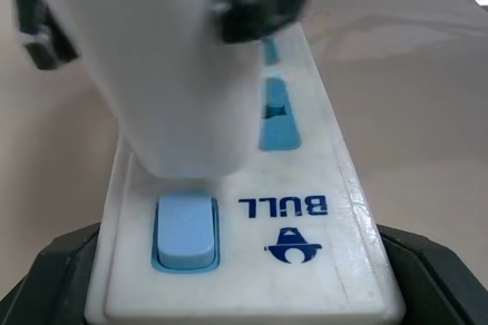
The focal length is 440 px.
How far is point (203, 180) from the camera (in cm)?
9.8
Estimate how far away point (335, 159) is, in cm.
10.3
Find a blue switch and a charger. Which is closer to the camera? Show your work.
Blue switch: at (186, 230), depth: about 8.5 cm
Charger: at (157, 62), depth: about 5.7 cm
Depths: 5.7 < 8.5
Closer to the camera: charger
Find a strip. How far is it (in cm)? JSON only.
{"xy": [301, 262], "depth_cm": 8.3}
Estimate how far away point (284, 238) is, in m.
0.086
